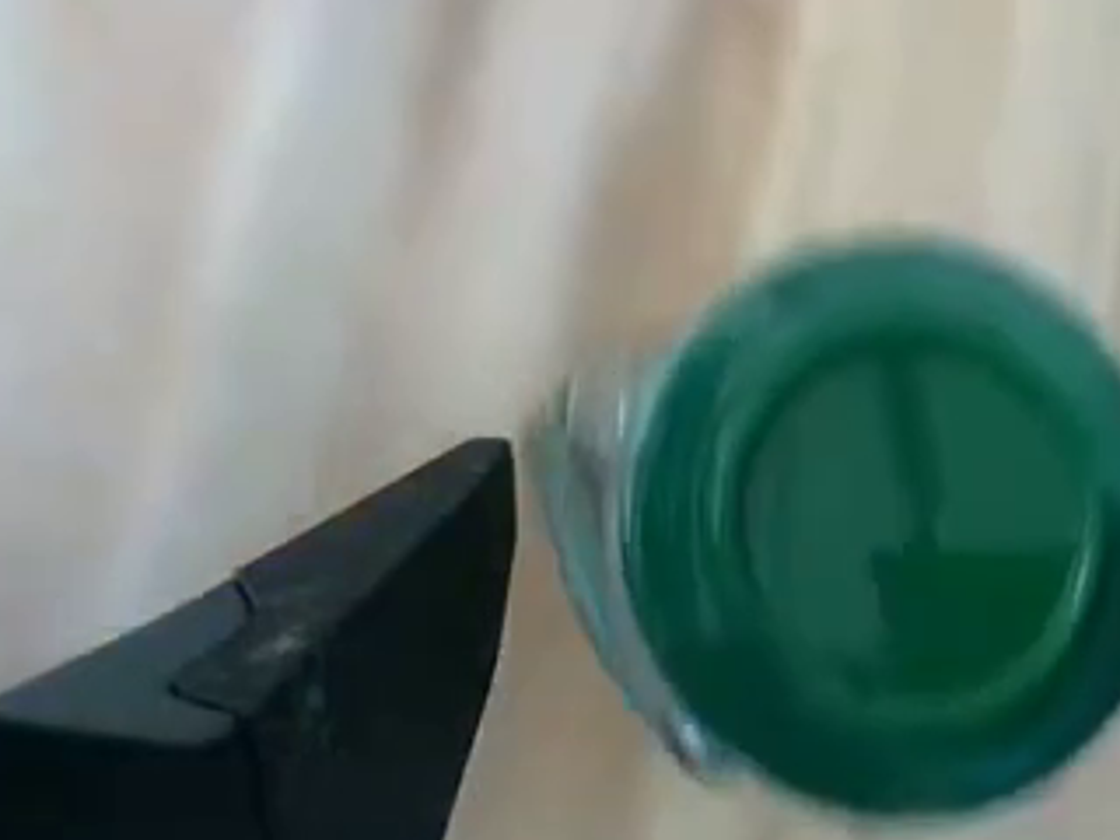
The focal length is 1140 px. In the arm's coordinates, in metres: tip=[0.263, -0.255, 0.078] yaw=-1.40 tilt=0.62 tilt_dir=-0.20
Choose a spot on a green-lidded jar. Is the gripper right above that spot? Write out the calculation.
Green-lidded jar: pixel (855, 484)
Where the gripper would land: (791, 482)
Error right in the picture ≈ -0.003 m
Error up in the picture ≈ -0.001 m
Picture right, in the arm's axes = (cos(yaw), sin(yaw)) = (cos(-1.40), sin(-1.40)) = (0.170, -0.985)
Picture up, in the arm's axes = (-sin(yaw), cos(yaw)) = (0.985, 0.170)
Move = error right × picture right + error up × picture up = -0.003 × (0.170, -0.985) + (-0.001) × (0.985, 0.170) = (-0.001, 0.003) m
Target = tip + move = (0.263, -0.255) + (-0.001, 0.003) = (0.262, -0.252) m
Distance to move = √((-0.001)² + 0.003²) = 0.003 m
Lined up (within 0.02 m)? 0.003 < 0.02, so yes
